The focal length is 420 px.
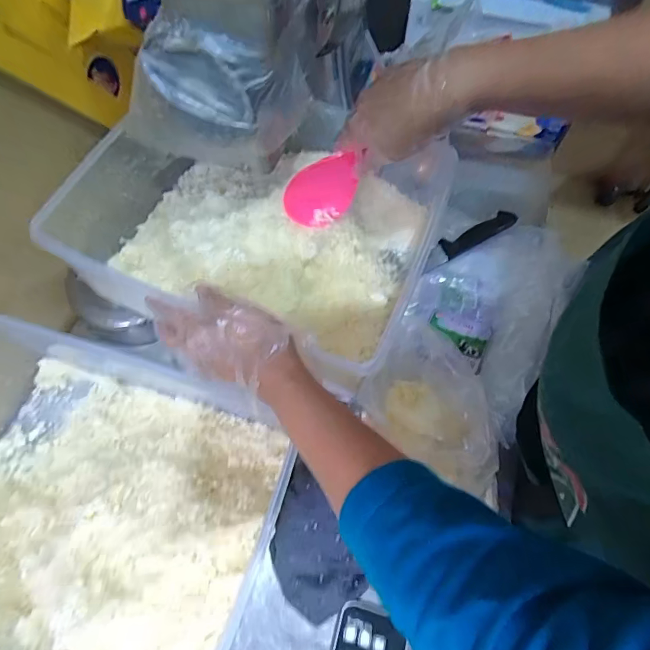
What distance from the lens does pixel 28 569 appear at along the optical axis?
15.56 inches

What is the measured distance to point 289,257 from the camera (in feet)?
1.488

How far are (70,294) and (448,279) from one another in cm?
49.4

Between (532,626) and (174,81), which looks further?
(174,81)

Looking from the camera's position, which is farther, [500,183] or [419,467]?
[500,183]

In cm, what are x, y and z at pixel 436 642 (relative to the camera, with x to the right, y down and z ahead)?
(5.4, 15.4, 20.5)

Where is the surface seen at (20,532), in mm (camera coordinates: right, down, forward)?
(-309, 210, 427)

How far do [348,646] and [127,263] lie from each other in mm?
473

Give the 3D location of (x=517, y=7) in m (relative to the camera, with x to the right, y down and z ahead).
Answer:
(0.273, -0.448, 0.595)

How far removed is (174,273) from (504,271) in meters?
0.423

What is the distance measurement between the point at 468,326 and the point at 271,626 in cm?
40.8

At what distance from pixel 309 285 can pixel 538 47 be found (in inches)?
11.15

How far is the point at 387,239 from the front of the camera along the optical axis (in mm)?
539

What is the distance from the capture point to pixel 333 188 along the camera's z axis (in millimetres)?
444

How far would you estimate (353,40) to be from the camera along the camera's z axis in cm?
52.3

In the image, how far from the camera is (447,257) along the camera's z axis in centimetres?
58.6

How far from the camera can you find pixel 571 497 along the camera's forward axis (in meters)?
0.311

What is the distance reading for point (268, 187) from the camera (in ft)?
1.566

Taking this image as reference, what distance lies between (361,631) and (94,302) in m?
0.473

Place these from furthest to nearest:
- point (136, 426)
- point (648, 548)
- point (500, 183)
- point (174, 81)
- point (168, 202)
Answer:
point (500, 183), point (168, 202), point (136, 426), point (174, 81), point (648, 548)

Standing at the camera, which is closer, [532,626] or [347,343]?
[532,626]

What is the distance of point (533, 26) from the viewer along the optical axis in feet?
1.993

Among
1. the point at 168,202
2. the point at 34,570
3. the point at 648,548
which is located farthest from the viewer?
the point at 168,202
